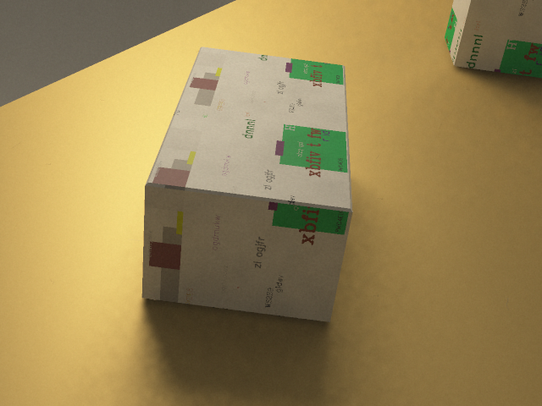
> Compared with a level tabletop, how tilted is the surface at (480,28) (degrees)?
90
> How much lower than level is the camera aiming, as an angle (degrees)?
32
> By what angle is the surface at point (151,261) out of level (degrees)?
90
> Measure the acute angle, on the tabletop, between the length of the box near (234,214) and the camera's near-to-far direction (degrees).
0
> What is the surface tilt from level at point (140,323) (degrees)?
0
